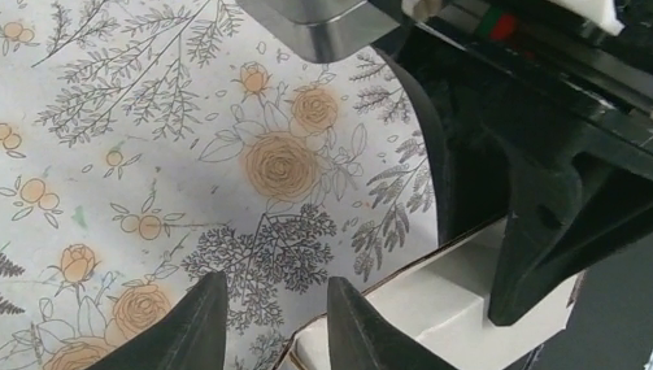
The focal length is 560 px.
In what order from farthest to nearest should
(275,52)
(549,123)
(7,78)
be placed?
(275,52)
(7,78)
(549,123)

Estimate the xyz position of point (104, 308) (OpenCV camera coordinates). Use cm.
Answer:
(-10.8, 6.0, 26.0)

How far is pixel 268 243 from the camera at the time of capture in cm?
29.1

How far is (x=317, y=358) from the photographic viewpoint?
0.183 m

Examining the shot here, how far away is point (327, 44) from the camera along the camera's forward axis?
4.00 inches

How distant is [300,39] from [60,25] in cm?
25.6

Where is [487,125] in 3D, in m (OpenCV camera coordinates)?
(0.036, -0.013, 0.130)

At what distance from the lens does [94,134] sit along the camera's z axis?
289 millimetres

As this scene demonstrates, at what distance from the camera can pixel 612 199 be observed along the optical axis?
0.177m

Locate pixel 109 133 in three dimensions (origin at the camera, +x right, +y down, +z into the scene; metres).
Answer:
(-0.116, -0.028, 0.291)

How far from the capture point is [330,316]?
14.2 centimetres

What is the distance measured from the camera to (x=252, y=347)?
0.889ft

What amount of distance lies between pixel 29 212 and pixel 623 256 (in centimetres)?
33.1

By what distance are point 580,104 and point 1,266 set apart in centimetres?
25.5

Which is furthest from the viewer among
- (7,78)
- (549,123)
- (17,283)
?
(7,78)

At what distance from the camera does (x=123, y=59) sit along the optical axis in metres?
0.308

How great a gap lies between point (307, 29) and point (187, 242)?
7.96 inches

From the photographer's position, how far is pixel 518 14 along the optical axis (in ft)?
0.427

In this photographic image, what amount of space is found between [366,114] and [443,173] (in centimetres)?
14.2

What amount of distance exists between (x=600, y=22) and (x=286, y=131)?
0.215 metres

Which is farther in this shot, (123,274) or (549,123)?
(123,274)

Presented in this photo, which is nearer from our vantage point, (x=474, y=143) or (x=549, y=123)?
(x=549, y=123)

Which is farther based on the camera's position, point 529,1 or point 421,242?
point 421,242
